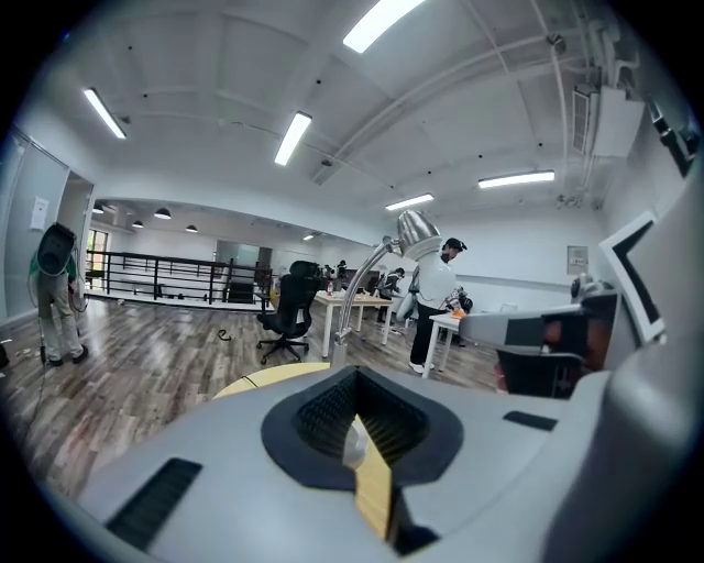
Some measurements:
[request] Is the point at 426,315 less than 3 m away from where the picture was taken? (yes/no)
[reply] Yes
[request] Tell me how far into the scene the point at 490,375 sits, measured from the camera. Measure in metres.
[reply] 1.71
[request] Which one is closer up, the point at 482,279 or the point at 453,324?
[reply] point at 453,324
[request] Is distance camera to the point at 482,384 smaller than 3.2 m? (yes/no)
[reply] Yes
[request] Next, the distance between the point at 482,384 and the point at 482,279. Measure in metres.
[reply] 2.48
